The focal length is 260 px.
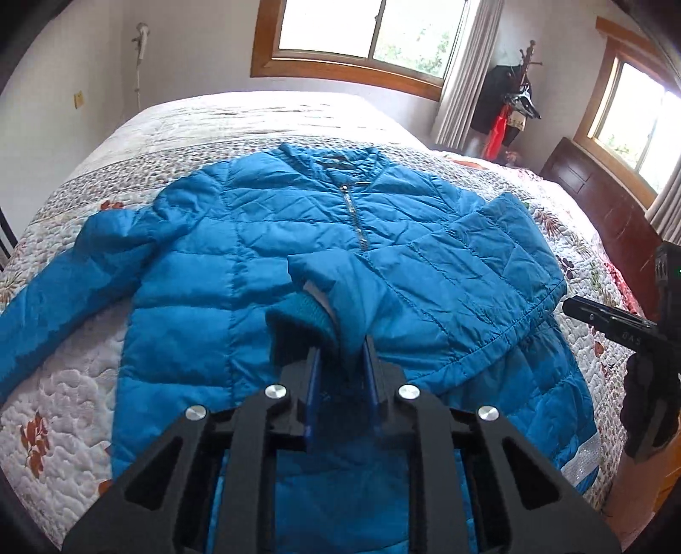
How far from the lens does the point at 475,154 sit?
6.671 feet

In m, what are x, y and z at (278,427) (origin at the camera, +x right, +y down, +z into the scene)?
(-0.018, 0.041, 0.063)

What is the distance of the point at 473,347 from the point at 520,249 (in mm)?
163

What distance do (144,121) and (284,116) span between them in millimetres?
525

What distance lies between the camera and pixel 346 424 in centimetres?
15.0

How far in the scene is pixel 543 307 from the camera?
0.666 ft

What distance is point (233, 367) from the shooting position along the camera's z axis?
162mm

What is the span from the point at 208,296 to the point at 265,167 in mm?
220

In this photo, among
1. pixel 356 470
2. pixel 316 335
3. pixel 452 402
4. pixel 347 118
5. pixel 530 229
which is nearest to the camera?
pixel 316 335

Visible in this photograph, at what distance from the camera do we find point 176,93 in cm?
111.6

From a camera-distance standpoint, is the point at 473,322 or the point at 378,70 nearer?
the point at 473,322

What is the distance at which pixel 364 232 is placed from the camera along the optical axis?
29.2cm

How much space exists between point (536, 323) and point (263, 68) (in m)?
1.918

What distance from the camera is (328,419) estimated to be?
15.1 centimetres

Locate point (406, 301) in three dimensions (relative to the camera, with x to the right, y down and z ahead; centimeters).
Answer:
(4.4, 1.4, 17.4)

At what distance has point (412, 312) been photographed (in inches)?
6.55

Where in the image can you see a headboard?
(604,204)

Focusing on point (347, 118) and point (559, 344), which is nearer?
point (559, 344)
